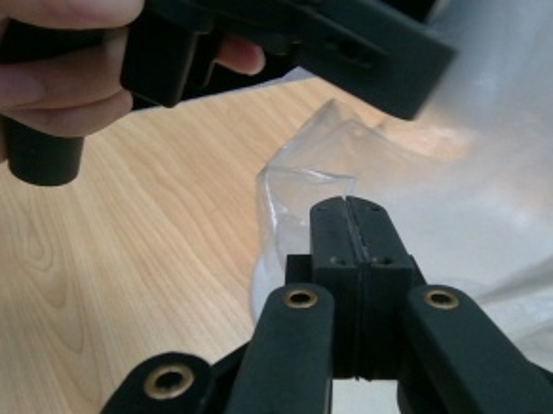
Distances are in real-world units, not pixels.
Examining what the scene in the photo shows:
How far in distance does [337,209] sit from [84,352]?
0.23 metres

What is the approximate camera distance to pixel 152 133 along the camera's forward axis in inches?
17.87

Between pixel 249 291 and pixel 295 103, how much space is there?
30.2 cm

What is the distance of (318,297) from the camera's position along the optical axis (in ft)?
0.23

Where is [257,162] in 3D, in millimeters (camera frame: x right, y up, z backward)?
(-19, 47, -435)

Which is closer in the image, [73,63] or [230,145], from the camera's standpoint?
[73,63]

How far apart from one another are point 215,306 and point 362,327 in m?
0.24

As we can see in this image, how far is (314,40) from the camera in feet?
0.35

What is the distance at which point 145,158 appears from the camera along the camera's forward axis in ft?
1.38

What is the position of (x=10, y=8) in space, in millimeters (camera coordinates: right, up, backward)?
(-60, 45, -98)

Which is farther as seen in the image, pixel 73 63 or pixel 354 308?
pixel 73 63

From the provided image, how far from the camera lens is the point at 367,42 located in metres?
0.10

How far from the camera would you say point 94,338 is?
10.96 inches

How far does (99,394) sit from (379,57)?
24.8 centimetres

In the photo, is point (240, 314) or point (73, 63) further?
point (240, 314)

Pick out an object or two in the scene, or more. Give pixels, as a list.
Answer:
- clear plastic bag [515,160]

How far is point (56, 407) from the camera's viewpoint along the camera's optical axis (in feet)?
0.81

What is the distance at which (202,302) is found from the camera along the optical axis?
30.6 centimetres
